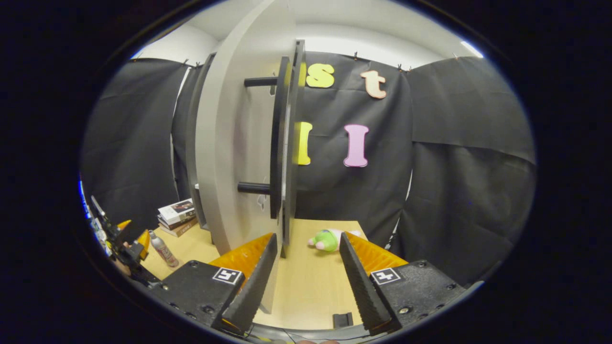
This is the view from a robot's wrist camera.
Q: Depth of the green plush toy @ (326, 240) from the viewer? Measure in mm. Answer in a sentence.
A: Measured from the camera, the green plush toy @ (326, 240) is 499 mm away.
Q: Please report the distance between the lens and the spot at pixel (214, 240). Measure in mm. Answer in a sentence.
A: In this image, the depth of the spot at pixel (214, 240) is roughly 104 mm.
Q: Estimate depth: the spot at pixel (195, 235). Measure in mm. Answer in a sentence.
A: The estimated depth of the spot at pixel (195, 235) from the camera is 522 mm.
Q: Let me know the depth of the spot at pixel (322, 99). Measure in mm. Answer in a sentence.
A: Along the camera's viewing axis, the spot at pixel (322, 99) is 723 mm out.
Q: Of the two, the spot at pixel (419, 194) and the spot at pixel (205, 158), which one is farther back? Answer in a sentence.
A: Of the spot at pixel (419, 194) and the spot at pixel (205, 158), the more remote from the camera is the spot at pixel (419, 194).
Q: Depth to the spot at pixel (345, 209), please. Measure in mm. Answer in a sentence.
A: The picture puts the spot at pixel (345, 209) at a depth of 813 mm.
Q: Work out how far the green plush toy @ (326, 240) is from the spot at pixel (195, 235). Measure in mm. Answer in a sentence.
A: Measured in 3D, the distance from the green plush toy @ (326, 240) to the spot at pixel (195, 235) is 595 mm.
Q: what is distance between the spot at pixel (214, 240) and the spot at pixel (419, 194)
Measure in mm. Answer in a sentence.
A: The spot at pixel (419, 194) lies at a distance from the spot at pixel (214, 240) of about 883 mm.
